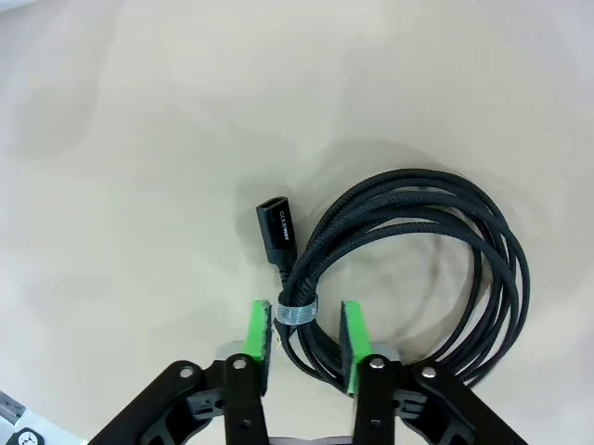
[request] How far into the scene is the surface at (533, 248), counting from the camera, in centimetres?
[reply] 16.6 cm
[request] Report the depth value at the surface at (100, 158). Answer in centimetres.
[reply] 16.4 cm
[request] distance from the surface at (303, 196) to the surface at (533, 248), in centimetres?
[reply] 14.0 cm
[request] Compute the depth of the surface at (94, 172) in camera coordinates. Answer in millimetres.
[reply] 167 mm
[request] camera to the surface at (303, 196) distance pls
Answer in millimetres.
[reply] 165 mm
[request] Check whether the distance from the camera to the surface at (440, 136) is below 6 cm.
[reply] no
